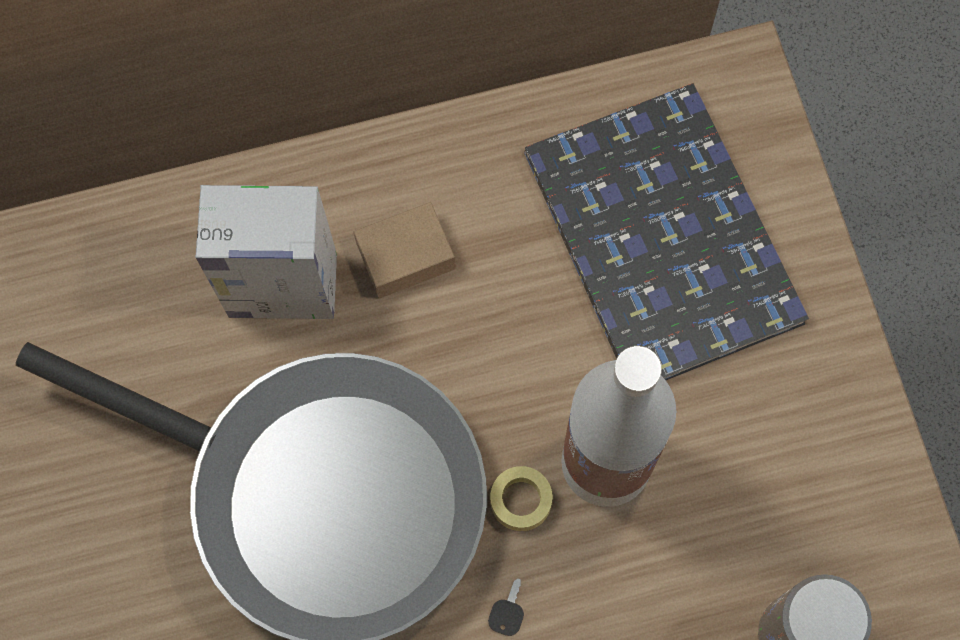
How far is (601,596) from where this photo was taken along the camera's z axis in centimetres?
129.0

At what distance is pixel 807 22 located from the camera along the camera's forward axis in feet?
8.15

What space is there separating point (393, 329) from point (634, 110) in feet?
0.95

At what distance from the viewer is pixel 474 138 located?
4.625ft

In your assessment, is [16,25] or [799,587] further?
[16,25]

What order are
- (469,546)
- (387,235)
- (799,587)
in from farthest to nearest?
1. (387,235)
2. (469,546)
3. (799,587)

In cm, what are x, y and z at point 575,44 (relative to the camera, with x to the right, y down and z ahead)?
(10.0, -29.0, 165.1)

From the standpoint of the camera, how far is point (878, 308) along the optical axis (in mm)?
2346

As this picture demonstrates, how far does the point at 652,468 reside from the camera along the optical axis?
1.22 m

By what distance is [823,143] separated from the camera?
2424 millimetres

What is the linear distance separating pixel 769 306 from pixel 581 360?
16.7 centimetres

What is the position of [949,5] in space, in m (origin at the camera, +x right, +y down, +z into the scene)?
(0.745, -0.499, 2.492)

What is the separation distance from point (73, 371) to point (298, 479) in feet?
0.67

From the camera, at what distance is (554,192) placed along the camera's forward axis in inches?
54.15

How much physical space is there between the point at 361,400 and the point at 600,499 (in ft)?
0.72

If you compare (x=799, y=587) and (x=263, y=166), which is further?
(x=263, y=166)

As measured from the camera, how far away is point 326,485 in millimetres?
1315
